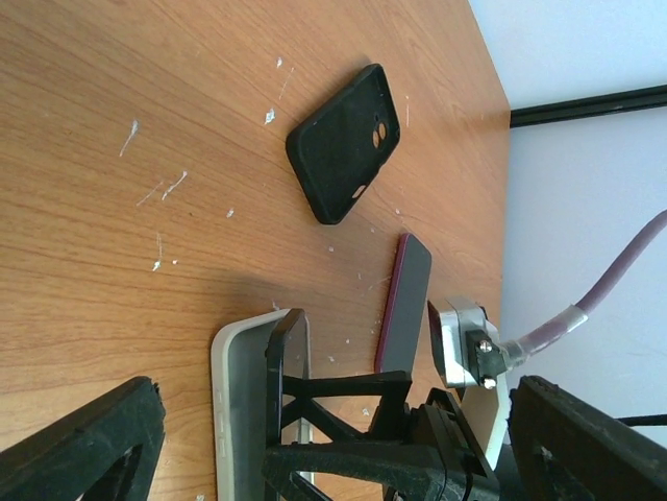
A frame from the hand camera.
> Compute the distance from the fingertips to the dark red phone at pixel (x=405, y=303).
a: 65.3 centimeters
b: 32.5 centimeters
b
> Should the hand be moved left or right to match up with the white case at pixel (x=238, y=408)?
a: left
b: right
a
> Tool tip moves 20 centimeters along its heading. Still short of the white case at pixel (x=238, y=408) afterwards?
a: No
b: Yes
a
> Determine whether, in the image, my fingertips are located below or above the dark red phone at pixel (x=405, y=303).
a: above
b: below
b
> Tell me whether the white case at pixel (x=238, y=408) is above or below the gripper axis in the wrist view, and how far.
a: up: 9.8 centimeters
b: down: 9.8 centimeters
b
